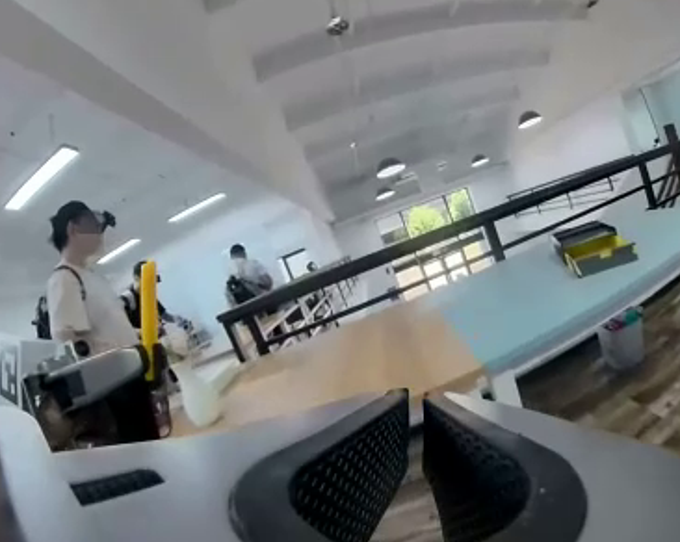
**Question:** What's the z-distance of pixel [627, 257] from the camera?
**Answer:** 0.50 m

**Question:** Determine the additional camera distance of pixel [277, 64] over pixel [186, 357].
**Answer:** 2.40 m

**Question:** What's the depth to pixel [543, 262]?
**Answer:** 0.88 m

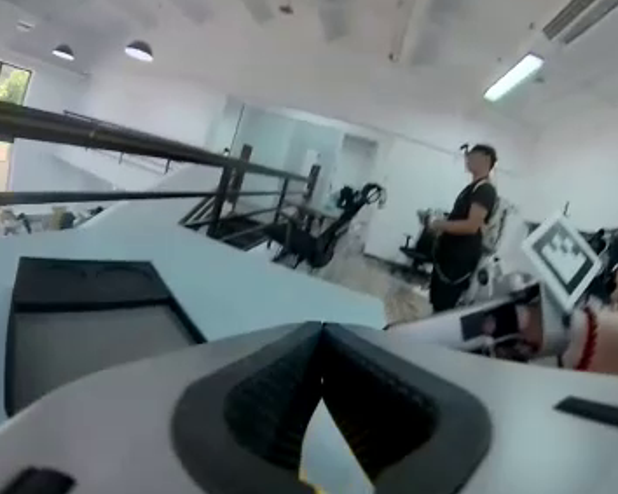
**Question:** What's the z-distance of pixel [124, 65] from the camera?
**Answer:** 4.36 m

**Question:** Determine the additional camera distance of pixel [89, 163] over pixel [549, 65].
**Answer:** 3.17 m

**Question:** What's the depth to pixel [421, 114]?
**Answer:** 3.68 m

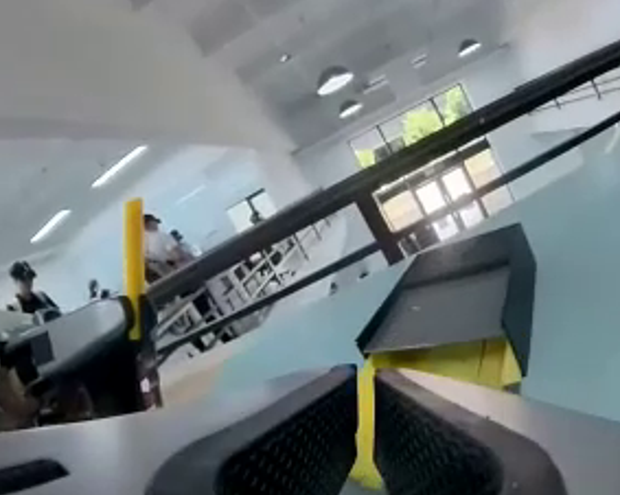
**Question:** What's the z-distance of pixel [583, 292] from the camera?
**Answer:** 0.33 m

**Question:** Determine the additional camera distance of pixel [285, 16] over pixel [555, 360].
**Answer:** 3.56 m

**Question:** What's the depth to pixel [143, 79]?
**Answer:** 2.72 m

